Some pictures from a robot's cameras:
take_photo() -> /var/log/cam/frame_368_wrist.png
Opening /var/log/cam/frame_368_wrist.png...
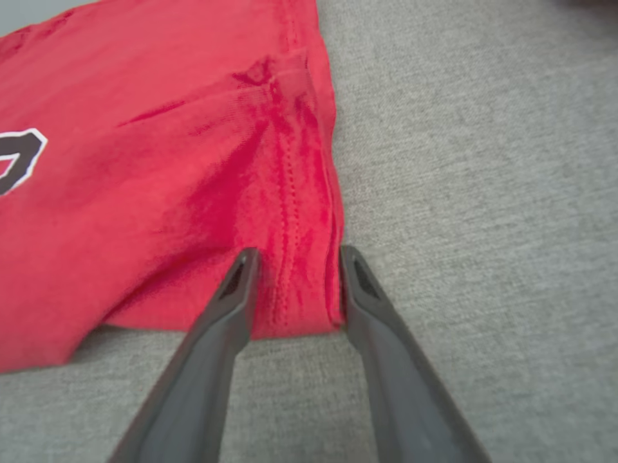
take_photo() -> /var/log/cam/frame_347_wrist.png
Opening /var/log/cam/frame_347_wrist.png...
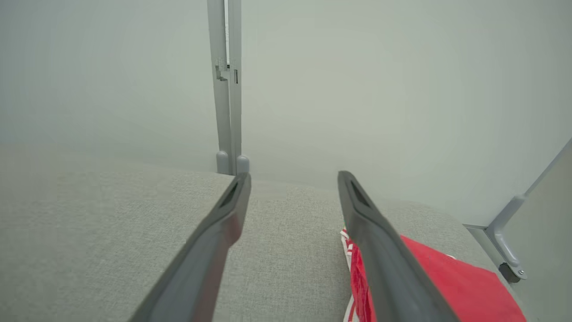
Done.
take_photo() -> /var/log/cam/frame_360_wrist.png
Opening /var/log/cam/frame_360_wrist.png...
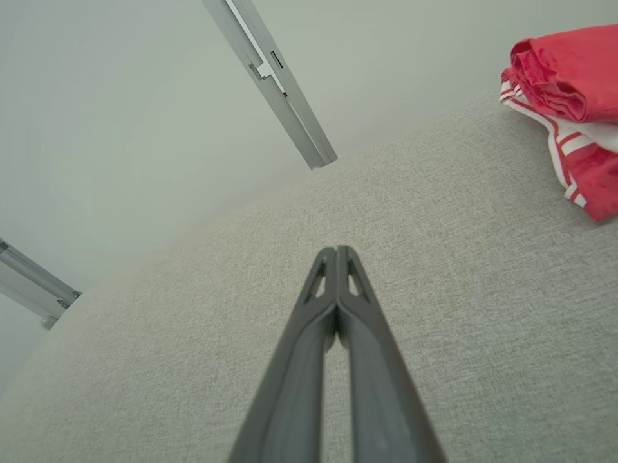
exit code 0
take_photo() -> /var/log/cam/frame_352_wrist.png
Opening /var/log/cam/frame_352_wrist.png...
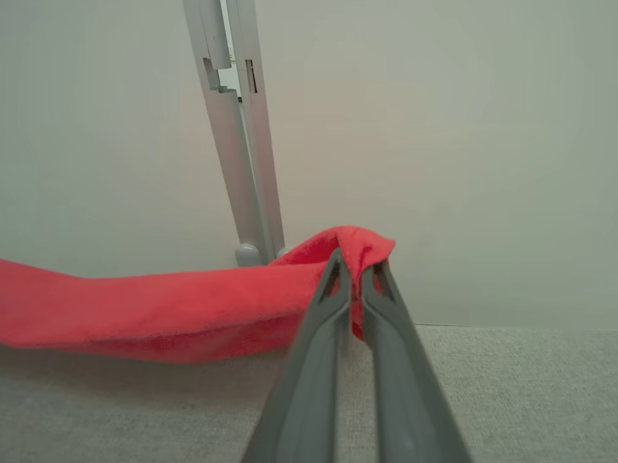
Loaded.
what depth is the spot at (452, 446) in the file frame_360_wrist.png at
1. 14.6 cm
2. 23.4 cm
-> 1.
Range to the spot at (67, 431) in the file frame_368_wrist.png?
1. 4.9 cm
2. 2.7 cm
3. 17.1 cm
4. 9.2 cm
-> 4.
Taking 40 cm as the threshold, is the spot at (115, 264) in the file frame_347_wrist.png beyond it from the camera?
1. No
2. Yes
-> 1.
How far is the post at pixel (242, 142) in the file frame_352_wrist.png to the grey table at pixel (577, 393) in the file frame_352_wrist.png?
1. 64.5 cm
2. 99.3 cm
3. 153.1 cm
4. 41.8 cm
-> 4.
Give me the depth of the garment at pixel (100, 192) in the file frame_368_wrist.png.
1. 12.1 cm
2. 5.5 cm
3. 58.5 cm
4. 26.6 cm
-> 1.
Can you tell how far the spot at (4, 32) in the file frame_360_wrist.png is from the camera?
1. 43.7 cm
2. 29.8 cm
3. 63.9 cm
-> 3.
